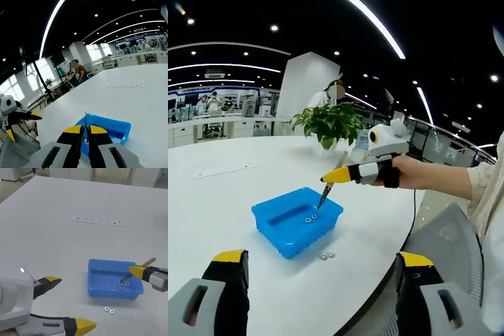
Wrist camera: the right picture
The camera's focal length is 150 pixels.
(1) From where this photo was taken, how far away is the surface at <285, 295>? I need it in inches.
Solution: 5.9 in
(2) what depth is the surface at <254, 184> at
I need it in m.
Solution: 0.414 m
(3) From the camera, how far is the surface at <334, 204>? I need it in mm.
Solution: 336 mm
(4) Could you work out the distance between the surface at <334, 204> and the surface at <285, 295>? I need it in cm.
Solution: 22.4 cm
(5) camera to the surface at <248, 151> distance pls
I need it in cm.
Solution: 68.0 cm
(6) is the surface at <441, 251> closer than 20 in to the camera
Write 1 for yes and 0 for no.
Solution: 1
